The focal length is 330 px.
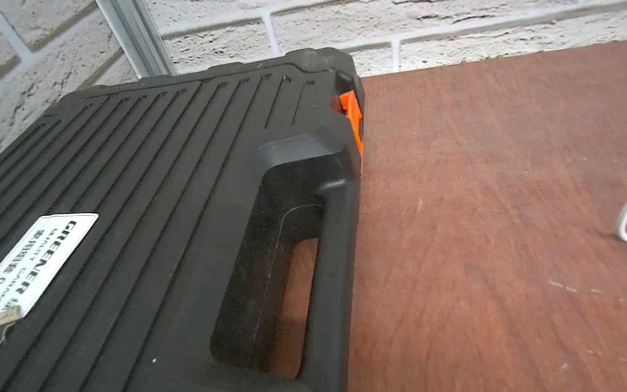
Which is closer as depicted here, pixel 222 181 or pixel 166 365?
pixel 166 365

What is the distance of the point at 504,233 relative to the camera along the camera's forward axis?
202mm

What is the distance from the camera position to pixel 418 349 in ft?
0.540

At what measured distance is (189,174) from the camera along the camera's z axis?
18.8 cm

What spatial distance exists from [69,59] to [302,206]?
32.4cm

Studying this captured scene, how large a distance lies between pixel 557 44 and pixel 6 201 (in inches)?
19.83

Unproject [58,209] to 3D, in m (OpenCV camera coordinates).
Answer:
(-0.143, 0.008, 0.192)

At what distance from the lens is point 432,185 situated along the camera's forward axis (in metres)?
0.244

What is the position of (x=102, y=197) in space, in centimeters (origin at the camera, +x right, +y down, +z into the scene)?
(-11.7, 0.2, 19.1)

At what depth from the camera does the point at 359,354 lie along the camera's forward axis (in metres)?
0.169

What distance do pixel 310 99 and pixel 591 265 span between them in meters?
0.184

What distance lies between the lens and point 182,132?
0.223 meters

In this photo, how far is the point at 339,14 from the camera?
0.386 m

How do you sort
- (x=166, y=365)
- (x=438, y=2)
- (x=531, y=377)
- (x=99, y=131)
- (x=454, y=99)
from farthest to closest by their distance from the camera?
(x=438, y=2)
(x=454, y=99)
(x=99, y=131)
(x=531, y=377)
(x=166, y=365)

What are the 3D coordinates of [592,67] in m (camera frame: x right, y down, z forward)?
(0.258, -0.109, 0.310)

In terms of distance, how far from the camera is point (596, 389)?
0.137m

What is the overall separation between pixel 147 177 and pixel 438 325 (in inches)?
7.11

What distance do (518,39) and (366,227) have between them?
29.5 centimetres

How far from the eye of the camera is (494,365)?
6.00 inches

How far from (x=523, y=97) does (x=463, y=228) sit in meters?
0.160

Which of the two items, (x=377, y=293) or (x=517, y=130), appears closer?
(x=377, y=293)

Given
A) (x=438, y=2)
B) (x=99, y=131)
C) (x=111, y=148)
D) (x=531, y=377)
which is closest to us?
(x=531, y=377)

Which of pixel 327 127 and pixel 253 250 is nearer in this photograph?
pixel 253 250
